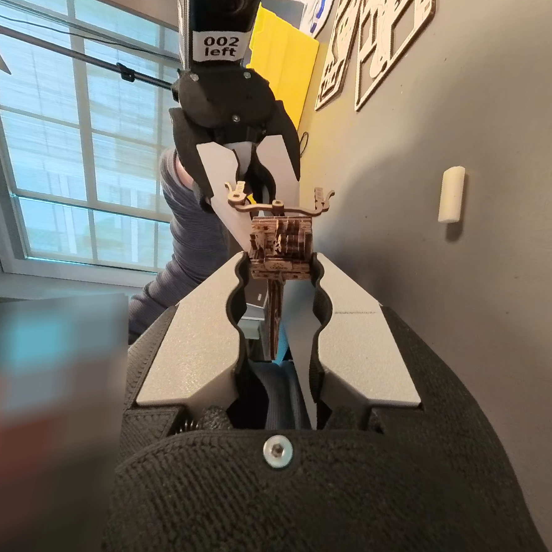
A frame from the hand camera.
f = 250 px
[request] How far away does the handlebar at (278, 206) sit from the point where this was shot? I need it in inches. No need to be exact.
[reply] approx. 6 in
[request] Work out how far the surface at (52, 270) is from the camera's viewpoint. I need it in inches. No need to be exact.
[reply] approx. 117 in
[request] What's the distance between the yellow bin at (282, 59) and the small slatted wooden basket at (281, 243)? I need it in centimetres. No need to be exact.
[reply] approx. 42 cm
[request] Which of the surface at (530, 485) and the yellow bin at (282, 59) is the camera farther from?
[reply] the yellow bin at (282, 59)
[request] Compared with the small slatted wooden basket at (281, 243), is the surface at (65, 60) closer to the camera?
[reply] no
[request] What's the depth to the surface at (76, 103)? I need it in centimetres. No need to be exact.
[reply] approx. 234 cm
